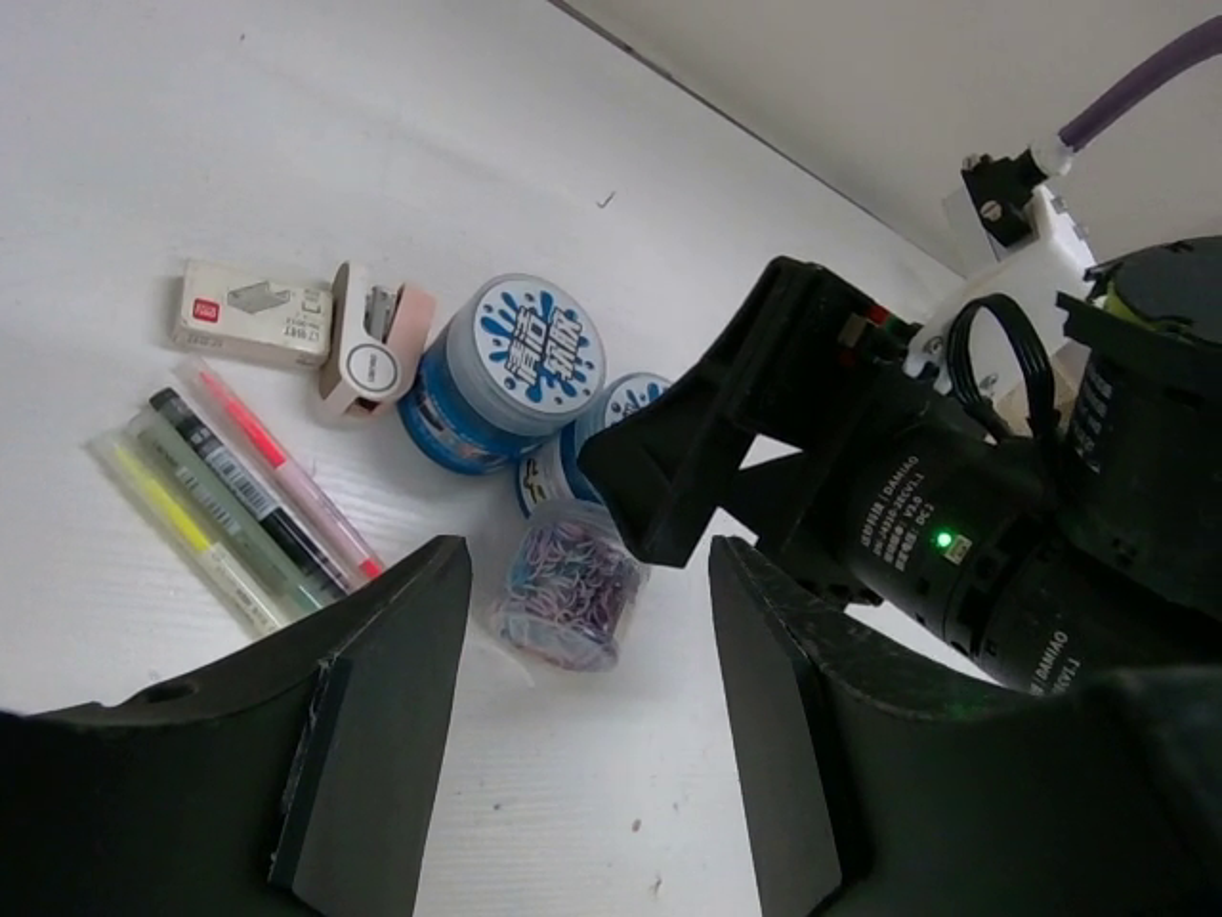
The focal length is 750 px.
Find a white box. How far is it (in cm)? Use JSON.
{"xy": [235, 314], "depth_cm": 28.0}
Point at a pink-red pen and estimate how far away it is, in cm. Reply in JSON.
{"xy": [214, 383], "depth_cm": 27.7}
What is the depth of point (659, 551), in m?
0.230
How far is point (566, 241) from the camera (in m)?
0.421
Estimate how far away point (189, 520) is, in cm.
25.7
